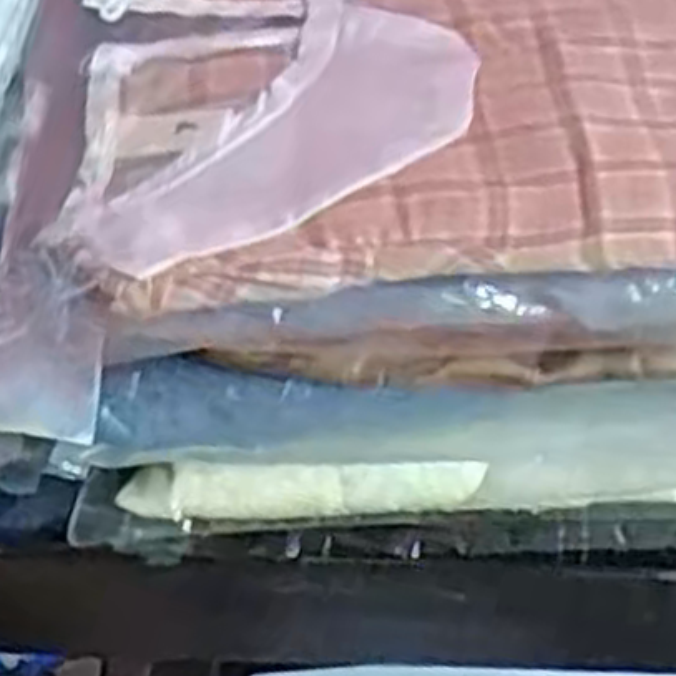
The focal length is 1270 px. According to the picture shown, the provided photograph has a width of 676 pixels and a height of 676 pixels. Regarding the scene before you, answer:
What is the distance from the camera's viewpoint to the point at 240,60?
0.337 meters

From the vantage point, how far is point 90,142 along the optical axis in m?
0.322

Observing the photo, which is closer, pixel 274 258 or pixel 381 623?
pixel 274 258

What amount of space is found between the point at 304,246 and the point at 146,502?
10.1 centimetres

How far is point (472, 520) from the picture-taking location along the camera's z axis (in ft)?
1.099

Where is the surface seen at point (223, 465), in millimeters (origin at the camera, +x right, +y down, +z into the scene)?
(-30, 34, 333)

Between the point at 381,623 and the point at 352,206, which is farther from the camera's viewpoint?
the point at 381,623

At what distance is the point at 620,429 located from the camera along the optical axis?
1.030ft

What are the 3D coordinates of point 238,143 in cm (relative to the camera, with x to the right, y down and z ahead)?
(-2.4, -4.7, 31.2)

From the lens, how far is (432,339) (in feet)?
0.993

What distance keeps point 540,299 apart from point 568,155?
0.107 feet

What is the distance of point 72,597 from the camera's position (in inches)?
13.62

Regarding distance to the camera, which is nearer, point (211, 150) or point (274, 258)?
point (274, 258)

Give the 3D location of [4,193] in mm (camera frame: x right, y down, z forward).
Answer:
(-87, -37, 335)

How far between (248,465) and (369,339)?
0.053 metres

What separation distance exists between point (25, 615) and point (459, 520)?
124 mm

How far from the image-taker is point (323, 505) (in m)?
0.337

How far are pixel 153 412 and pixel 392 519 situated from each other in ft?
0.230

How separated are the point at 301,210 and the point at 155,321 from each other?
0.041 metres

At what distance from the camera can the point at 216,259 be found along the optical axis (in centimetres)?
27.4

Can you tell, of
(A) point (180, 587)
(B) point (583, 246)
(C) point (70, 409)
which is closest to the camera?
(B) point (583, 246)

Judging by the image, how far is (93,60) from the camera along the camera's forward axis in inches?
13.46

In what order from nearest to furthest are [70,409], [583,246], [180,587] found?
[583,246] < [70,409] < [180,587]
